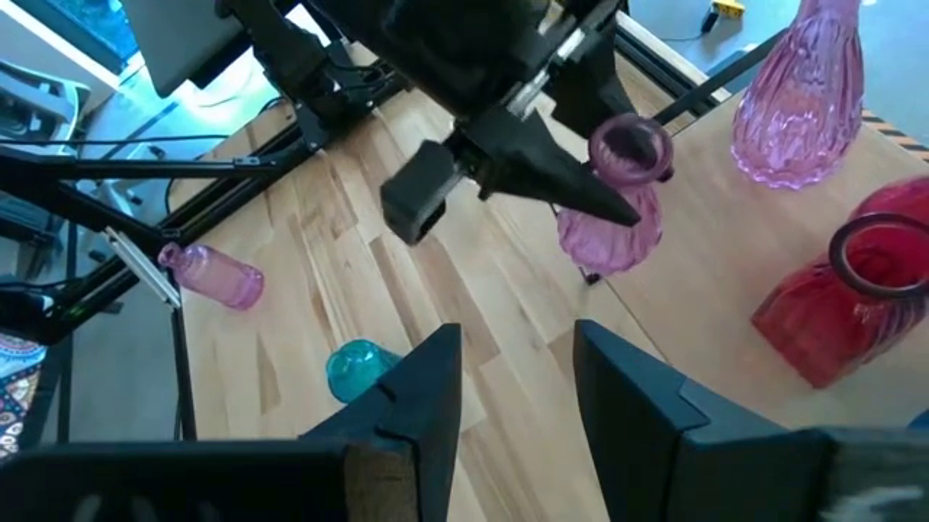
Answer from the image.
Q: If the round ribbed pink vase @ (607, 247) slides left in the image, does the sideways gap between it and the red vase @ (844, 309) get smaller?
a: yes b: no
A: b: no
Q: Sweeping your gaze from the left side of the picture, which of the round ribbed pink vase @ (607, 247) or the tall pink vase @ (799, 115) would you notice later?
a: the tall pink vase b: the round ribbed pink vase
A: a: the tall pink vase
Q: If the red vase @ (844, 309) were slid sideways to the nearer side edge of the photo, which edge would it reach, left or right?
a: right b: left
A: a: right
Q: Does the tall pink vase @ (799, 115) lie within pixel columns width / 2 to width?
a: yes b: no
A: a: yes
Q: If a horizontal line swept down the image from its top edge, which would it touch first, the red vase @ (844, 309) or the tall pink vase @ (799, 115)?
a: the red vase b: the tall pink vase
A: b: the tall pink vase
